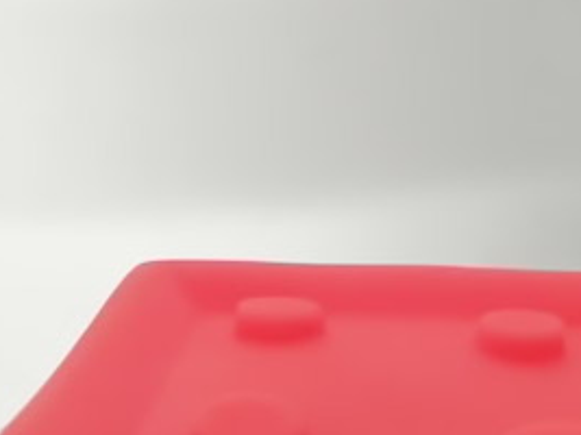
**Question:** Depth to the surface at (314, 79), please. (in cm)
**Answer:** 22.9

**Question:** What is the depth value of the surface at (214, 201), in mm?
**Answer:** 237

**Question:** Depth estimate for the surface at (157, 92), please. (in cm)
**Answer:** 23.3

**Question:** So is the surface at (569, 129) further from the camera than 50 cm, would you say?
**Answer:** no

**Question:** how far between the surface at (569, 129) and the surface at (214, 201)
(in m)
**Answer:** 0.076

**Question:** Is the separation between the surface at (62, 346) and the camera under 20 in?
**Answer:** yes

